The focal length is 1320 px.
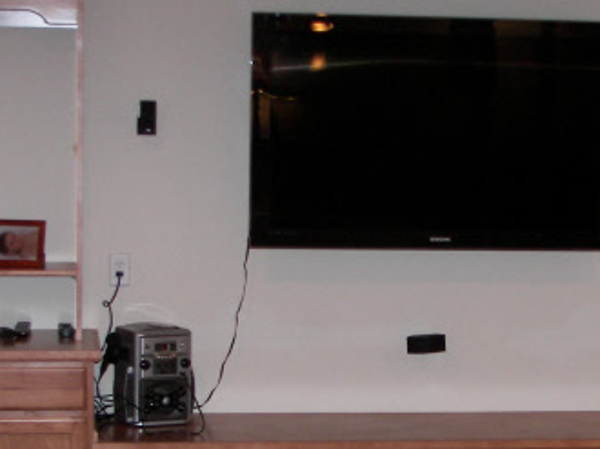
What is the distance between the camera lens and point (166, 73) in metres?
4.80

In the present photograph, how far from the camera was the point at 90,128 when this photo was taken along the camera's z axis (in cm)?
479

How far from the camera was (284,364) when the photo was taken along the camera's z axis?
4.86 meters

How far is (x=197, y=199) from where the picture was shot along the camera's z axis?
4.82 metres

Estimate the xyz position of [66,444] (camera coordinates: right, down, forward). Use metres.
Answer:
(-0.77, 0.72, 4.36)

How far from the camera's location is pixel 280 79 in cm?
468

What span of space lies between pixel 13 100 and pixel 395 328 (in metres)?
1.60

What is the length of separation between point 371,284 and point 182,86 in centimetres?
100

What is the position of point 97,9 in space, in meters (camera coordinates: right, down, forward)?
(-0.72, -0.76, 4.77)

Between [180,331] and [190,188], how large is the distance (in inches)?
22.0

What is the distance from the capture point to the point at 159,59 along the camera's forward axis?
4794 millimetres

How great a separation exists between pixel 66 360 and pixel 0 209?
745mm

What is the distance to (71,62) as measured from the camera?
4.81 metres

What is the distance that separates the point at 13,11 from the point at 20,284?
97cm

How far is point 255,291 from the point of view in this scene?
15.9 ft

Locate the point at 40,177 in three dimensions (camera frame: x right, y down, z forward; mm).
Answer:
(-924, -167, 4796)

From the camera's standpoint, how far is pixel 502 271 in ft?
16.1

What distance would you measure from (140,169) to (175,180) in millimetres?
129
